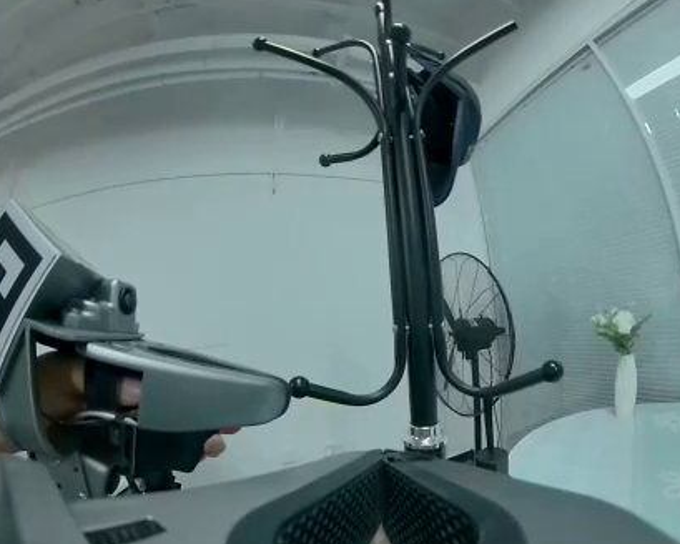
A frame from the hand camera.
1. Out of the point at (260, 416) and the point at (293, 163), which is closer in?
point at (260, 416)
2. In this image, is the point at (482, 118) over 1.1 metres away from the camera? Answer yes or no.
Yes.
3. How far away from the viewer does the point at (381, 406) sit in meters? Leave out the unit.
1.48
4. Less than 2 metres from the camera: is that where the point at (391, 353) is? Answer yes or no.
Yes.
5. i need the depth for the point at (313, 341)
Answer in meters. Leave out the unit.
1.51
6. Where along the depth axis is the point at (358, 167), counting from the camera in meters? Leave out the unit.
1.91
